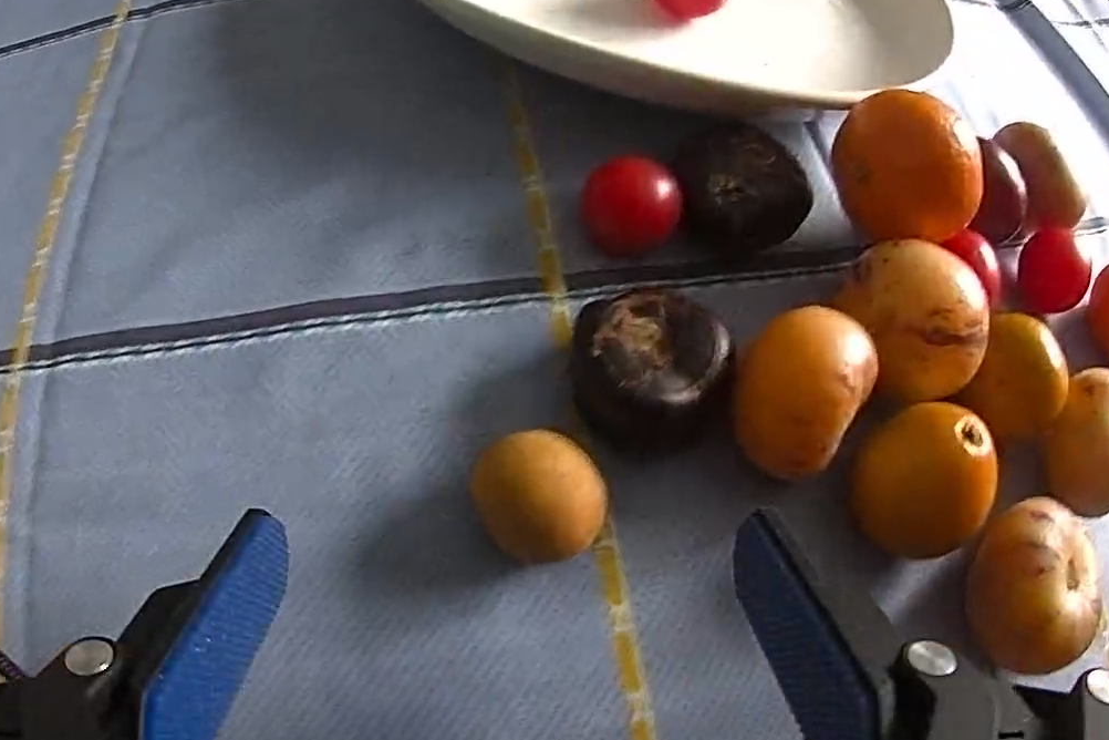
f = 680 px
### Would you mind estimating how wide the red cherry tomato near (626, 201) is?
2.7 centimeters.

